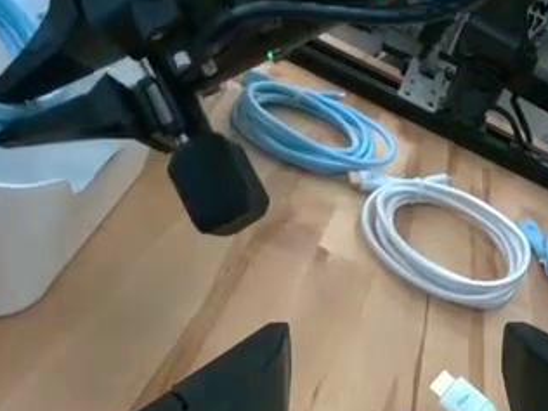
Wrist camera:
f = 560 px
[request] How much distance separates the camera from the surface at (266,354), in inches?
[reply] approx. 3.5 inches
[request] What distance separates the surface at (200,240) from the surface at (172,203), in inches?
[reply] approx. 1.4 inches
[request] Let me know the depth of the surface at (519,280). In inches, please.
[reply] approx. 16.4 inches
